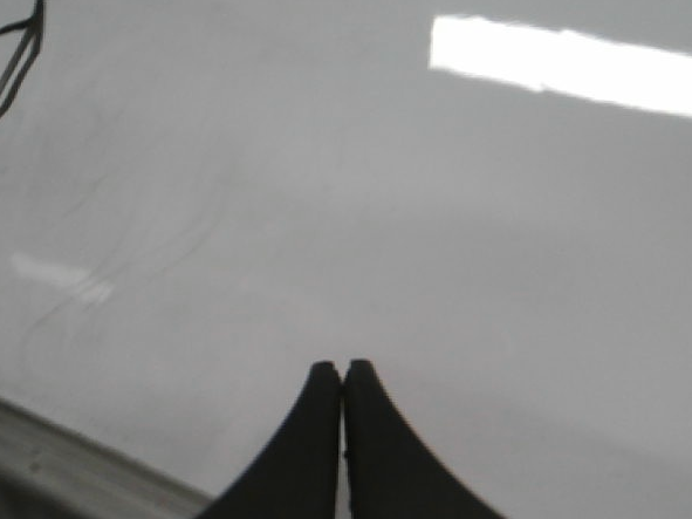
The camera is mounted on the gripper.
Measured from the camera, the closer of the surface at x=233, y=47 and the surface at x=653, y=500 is the surface at x=653, y=500.
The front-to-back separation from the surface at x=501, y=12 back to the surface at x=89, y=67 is 0.029 m.
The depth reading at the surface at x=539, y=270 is 0.179 m.
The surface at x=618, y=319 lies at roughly 0.174 m from the camera.
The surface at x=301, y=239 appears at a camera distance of 0.195 m.
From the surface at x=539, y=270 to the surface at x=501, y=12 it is 0.085 m.
